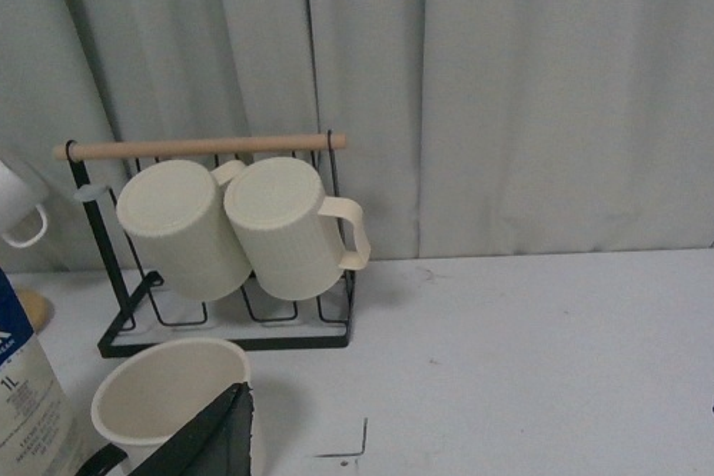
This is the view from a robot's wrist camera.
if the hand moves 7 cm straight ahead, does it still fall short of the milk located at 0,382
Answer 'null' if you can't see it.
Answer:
yes
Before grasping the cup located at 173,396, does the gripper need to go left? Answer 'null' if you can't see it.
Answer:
yes
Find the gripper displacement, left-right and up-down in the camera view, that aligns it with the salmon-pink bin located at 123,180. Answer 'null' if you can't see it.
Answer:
null
